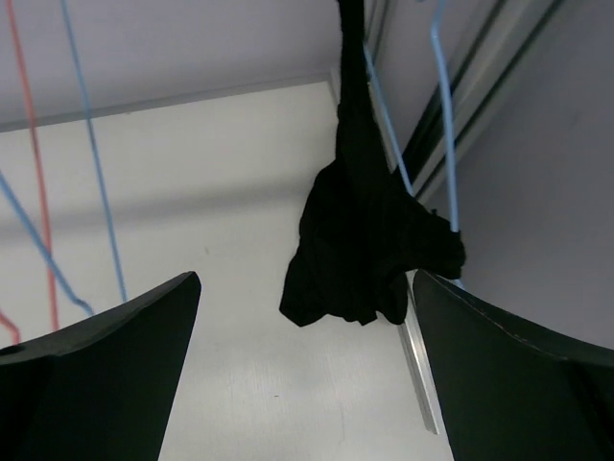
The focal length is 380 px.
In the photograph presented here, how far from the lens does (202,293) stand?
57.5 cm

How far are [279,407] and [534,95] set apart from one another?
48.0cm

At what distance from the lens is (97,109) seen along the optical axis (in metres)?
0.68

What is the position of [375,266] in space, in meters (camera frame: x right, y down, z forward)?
(0.081, 0.037, 0.447)

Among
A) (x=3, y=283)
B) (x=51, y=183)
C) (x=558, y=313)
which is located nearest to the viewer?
(x=558, y=313)

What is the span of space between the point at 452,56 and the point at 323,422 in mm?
471

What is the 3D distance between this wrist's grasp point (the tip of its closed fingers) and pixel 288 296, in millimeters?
429

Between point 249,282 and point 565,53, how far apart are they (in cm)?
46.6

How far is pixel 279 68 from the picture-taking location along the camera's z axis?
27.16 inches

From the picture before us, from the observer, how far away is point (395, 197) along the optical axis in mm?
312

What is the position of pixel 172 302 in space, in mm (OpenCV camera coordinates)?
(-44, 22, 122)

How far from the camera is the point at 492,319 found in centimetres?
9.4

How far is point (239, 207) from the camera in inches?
24.47

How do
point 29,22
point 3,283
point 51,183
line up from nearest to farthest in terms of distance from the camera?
1. point 29,22
2. point 3,283
3. point 51,183

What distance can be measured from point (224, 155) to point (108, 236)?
232 millimetres

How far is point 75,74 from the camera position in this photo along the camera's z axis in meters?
0.61

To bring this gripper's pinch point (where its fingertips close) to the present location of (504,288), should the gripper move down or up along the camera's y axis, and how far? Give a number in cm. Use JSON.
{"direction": "down", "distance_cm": 4.3}

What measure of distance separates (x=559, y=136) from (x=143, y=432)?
0.35m

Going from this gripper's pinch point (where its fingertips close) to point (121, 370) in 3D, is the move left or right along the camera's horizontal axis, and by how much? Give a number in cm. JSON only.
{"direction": "left", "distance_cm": 4.4}

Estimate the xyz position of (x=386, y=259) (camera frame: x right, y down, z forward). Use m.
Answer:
(0.083, 0.026, 0.397)

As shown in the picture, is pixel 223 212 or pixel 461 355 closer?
pixel 461 355

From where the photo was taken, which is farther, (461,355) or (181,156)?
(181,156)

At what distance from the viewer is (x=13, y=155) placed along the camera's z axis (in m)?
0.64

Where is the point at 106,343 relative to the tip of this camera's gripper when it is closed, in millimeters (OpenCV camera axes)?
(-44, 7, -66)

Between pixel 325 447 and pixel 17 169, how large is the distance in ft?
2.20

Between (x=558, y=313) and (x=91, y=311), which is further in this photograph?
(x=91, y=311)

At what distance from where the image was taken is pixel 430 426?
517 millimetres
